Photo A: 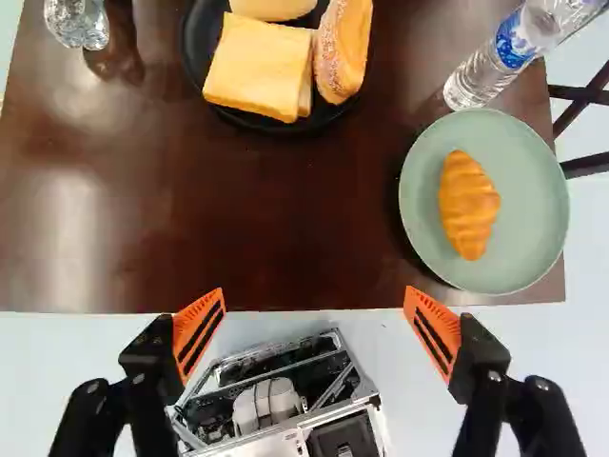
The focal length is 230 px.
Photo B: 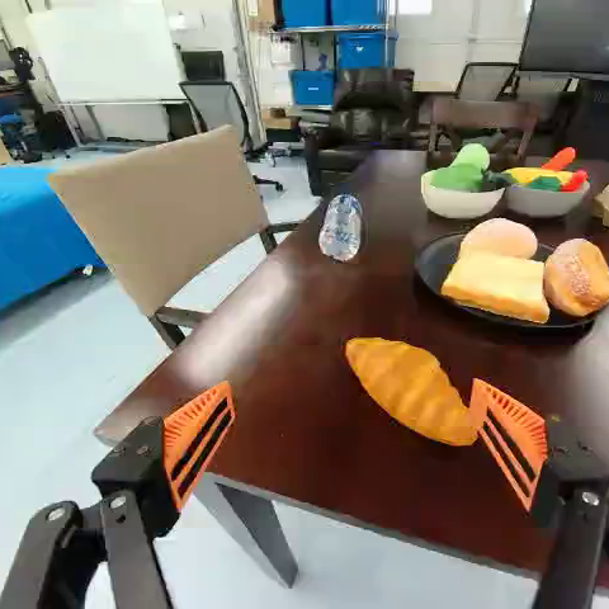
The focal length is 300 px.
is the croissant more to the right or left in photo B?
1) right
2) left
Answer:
1)
